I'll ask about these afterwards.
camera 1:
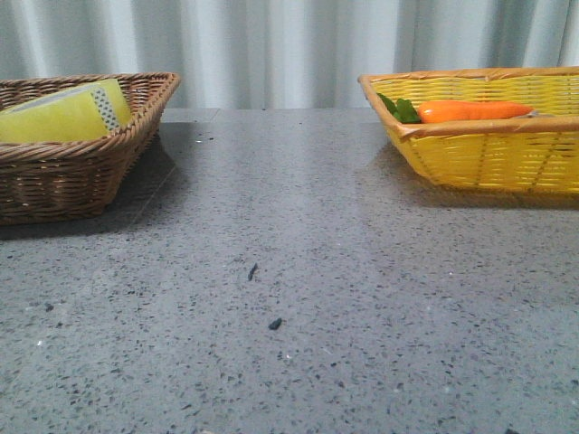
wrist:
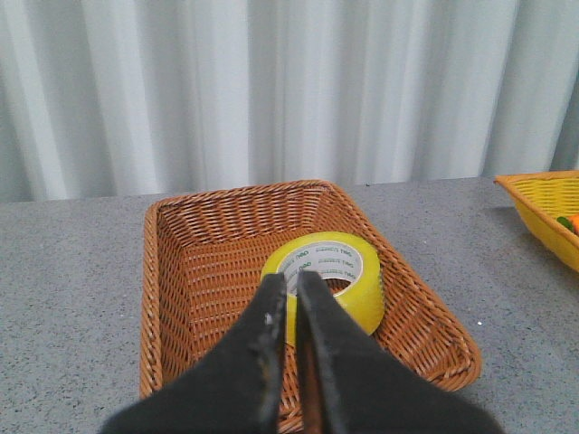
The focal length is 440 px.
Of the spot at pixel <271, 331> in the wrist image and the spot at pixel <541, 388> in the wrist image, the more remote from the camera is the spot at pixel <541, 388> in the wrist image.
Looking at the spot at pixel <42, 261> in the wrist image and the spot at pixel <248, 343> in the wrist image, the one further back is the spot at pixel <42, 261> in the wrist image.
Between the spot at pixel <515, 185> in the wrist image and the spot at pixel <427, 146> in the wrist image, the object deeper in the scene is the spot at pixel <427, 146> in the wrist image.
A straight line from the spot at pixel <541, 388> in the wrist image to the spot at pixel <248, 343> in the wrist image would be 39.8 centimetres long.
